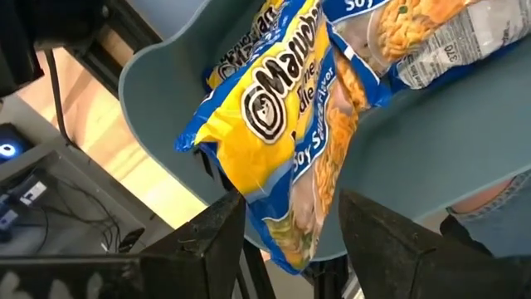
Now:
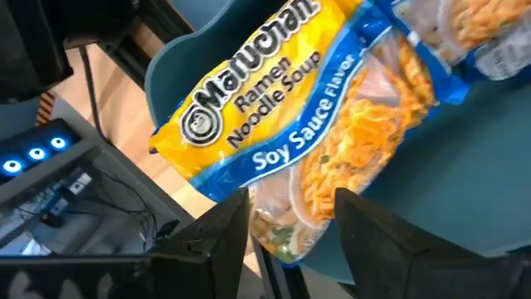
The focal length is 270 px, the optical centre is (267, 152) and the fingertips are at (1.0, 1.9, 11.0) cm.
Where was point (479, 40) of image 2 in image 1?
[397, 56]
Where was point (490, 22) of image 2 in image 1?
[403, 42]
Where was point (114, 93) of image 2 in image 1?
[80, 96]
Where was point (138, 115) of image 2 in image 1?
[106, 117]
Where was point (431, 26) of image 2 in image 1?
[362, 42]
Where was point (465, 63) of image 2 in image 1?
[391, 75]
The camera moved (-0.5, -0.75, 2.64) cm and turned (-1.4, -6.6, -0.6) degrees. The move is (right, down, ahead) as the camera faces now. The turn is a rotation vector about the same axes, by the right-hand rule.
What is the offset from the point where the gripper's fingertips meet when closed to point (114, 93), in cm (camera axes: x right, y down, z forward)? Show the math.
Match in image 1: (80, 96)
Lens distortion: small
Corrected for the turn = (80, 96) rotated by (1.4, 6.6, 0.6) degrees = (123, 91)
Parallax in x = 123 − 114 = 9 px, too small to triangulate
Depth by eye ≈ 29.3 cm
Right of the camera ≈ -16.9 cm
Down from the camera ≈ -6.4 cm
Offset = (right, down, depth) − fingertips = (-16.9, -6.4, 29.3) − (1.0, 1.9, 11.0) = (-17.9, -8.3, 18.3) cm
Would the fingertips close on that exact spot? no
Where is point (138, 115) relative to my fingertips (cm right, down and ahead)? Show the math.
Match in image 1: (106, 117)
Lens distortion: small
Corrected for the turn = (106, 117) rotated by (1.4, 6.6, 0.6) degrees = (146, 111)
Parallax in x = 146 − 138 = 8 px, too small to triangulate
Depth by eye ≈ 29.9 cm
Right of the camera = (x − centre x) × depth / focal length = (138 − 267) × 29.9 / 270 = -14.3 cm
Down from the camera = (y − centre y) × depth / focal length = (115 − 152) × 29.9 / 270 = -4.1 cm
Offset = (right, down, depth) − fingertips = (-14.3, -4.1, 29.9) − (1.0, 1.9, 11.0) = (-15.3, -6.0, 18.9) cm
Would the fingertips close on that exact spot? no
